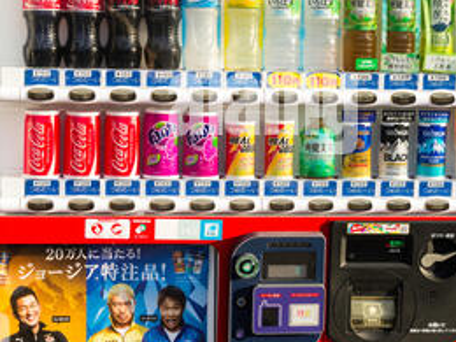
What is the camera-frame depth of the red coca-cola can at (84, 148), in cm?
297.9
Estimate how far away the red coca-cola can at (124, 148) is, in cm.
300.0
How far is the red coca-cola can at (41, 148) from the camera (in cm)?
294.9
